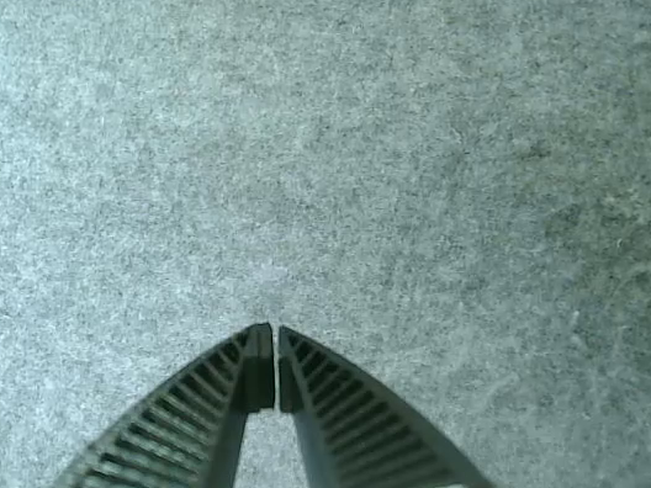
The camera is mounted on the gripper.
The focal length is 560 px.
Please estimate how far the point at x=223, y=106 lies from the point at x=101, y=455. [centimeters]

They're about 17.3 centimeters apart.

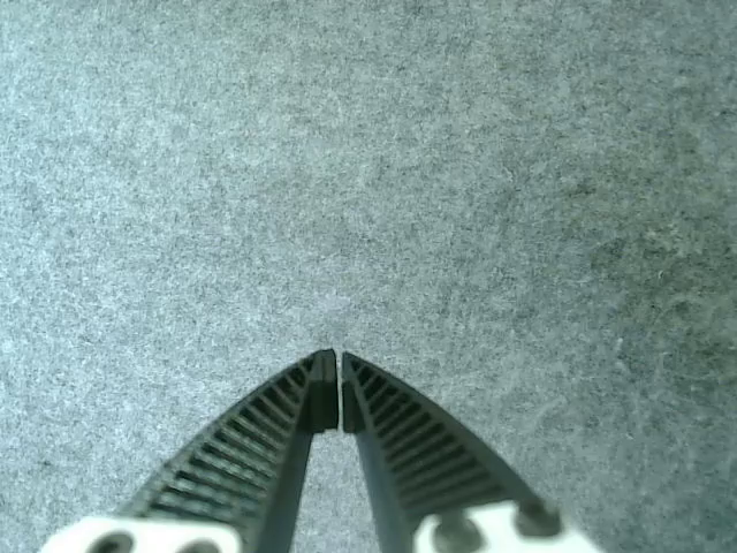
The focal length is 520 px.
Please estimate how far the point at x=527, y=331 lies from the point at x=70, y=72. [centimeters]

They're about 24.5 centimeters apart.

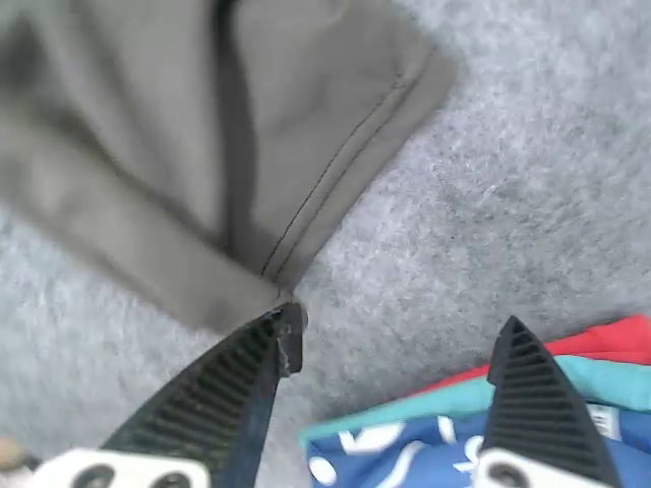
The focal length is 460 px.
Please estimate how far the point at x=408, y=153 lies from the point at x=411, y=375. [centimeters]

They're about 10.9 centimeters apart.

